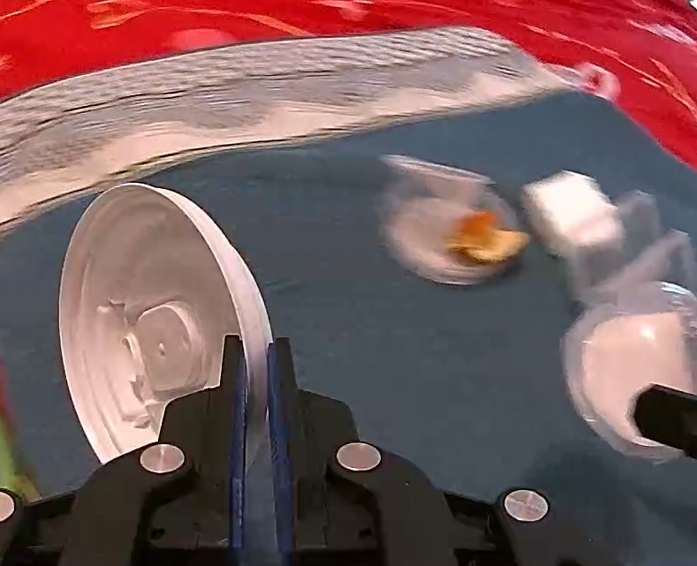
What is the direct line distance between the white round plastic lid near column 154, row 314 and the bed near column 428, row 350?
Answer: 17.8 cm
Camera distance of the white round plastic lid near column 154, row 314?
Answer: 15.7 cm
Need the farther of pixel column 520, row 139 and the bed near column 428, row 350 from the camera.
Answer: pixel column 520, row 139
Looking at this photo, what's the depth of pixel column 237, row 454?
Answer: 8.5 cm
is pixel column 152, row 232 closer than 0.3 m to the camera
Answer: yes
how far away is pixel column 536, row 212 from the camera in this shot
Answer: 37.6 cm
